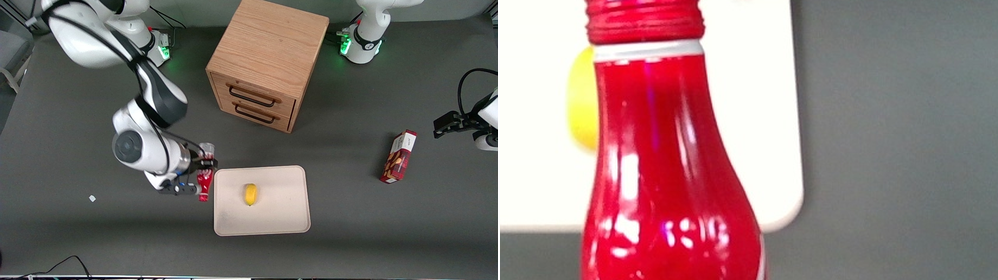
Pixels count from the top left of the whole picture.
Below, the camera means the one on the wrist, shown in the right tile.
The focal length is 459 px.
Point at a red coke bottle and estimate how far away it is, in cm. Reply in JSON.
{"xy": [669, 243], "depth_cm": 9.8}
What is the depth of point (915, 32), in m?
0.317
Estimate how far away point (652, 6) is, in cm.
9.4
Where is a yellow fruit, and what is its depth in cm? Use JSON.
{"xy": [579, 101], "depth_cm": 32.8}
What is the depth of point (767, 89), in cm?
35.0
